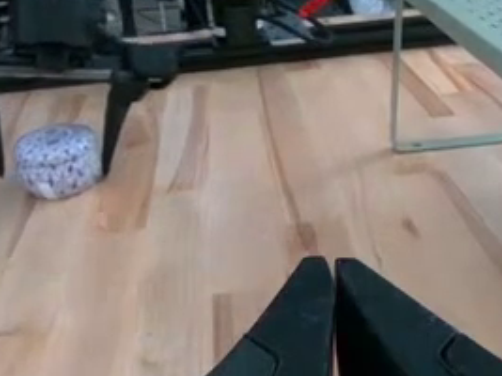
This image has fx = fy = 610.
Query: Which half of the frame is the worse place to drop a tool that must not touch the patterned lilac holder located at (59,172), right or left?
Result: Left.
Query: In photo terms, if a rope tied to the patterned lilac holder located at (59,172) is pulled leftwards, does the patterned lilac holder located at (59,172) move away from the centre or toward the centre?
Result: Away from the centre.
